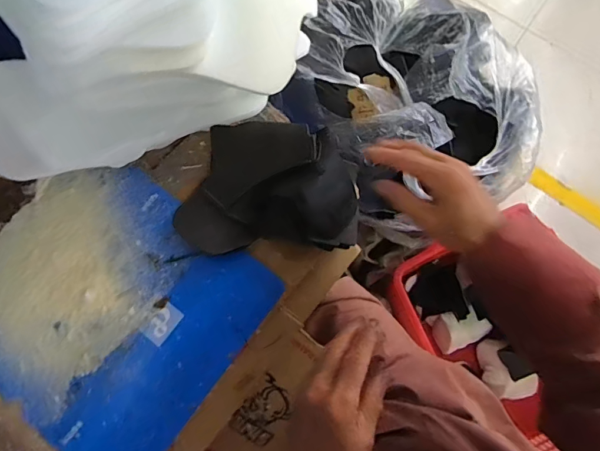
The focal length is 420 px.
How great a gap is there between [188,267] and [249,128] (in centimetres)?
18.9

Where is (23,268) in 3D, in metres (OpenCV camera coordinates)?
(-0.334, 0.052, 0.489)

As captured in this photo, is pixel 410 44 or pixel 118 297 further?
pixel 410 44

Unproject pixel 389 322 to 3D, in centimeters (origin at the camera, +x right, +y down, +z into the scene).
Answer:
(13.2, 14.5, 63.3)

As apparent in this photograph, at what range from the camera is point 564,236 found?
128.0cm

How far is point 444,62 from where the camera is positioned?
2.325 ft

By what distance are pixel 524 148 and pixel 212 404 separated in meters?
0.606

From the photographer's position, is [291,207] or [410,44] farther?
[410,44]

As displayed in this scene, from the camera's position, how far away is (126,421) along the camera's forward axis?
18.16 inches

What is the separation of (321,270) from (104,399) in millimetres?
290

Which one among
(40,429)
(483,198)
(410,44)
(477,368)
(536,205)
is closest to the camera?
(483,198)

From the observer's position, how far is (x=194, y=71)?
0.411 meters

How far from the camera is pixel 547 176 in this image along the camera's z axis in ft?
4.200

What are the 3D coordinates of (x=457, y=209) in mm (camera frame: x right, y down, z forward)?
(141, -14, 385)

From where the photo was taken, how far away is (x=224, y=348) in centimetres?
48.7

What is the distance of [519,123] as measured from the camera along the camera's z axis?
28.04 inches

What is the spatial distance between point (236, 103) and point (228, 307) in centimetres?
24.4

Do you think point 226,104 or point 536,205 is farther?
point 536,205

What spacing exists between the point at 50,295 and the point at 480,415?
57.3 cm

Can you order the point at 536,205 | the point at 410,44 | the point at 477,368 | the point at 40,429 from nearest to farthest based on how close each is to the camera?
the point at 40,429, the point at 410,44, the point at 477,368, the point at 536,205

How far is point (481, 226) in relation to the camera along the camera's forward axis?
1.262 feet

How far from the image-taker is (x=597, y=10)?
55.86 inches

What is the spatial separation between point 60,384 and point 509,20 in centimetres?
159.2
